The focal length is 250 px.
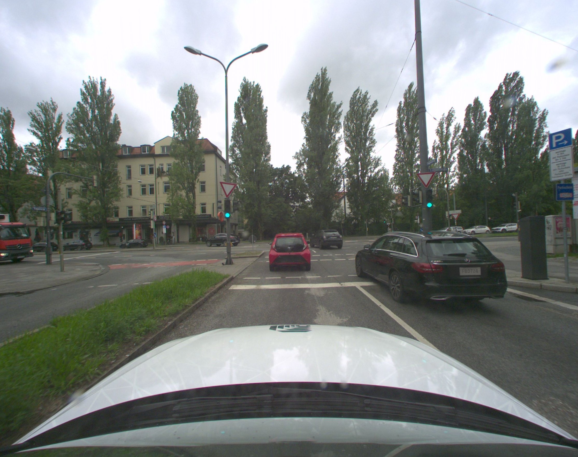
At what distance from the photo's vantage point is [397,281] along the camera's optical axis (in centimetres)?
523

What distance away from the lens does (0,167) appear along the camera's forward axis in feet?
143

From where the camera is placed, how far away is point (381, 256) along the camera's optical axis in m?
6.27

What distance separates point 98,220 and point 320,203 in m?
38.8

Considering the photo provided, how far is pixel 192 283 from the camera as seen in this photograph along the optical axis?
5.73 meters

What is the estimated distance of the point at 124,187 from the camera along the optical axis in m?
51.0

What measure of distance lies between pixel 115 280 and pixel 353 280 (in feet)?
27.4

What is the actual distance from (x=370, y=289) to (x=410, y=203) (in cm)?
880

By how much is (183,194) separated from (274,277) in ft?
157

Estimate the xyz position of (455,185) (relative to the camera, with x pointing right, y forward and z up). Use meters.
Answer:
(37.40, 56.70, 9.42)

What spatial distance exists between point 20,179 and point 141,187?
20126mm

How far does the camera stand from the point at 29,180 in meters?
42.0

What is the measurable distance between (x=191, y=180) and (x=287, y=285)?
38933 millimetres

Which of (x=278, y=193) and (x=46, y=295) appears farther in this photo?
(x=278, y=193)

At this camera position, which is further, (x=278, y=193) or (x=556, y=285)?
(x=278, y=193)

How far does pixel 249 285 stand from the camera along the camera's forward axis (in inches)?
281

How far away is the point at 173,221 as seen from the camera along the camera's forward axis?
42.7 metres

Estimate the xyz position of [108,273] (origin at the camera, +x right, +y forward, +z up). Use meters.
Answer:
(-8.20, 11.27, -2.00)

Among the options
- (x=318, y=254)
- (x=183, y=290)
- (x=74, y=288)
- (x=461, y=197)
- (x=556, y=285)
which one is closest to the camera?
(x=183, y=290)

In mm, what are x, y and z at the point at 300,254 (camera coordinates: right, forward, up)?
(417, 9229, -959)

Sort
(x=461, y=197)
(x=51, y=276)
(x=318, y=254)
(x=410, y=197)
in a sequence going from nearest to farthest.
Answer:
1. (x=51, y=276)
2. (x=410, y=197)
3. (x=318, y=254)
4. (x=461, y=197)

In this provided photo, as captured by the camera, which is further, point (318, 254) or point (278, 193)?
point (278, 193)

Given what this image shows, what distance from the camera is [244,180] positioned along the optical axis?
47015mm
